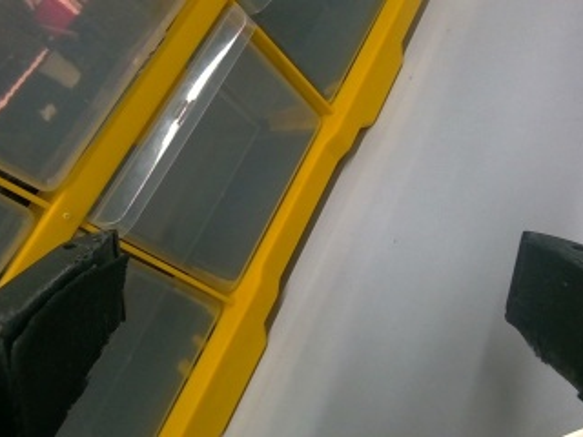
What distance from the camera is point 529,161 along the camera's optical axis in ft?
0.54

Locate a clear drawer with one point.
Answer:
[214,173]

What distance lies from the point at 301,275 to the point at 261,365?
0.167ft

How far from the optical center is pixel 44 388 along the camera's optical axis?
0.06 m

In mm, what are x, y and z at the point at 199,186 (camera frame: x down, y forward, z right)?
(-15, 185, -43)

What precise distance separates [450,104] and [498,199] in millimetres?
69

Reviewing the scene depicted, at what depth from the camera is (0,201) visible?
5.42 inches

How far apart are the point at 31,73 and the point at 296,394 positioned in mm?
168

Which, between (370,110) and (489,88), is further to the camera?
(370,110)

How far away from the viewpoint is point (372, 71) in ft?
0.78

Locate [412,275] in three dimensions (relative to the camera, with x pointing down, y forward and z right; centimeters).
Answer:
(2.5, 17.3, 5.3)

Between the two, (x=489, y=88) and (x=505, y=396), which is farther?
(x=489, y=88)

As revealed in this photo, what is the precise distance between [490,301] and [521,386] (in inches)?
1.19

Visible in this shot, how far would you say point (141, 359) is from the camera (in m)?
0.18

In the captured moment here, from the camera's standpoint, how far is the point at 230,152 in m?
0.20

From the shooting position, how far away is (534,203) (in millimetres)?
155

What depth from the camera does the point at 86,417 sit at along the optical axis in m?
0.16
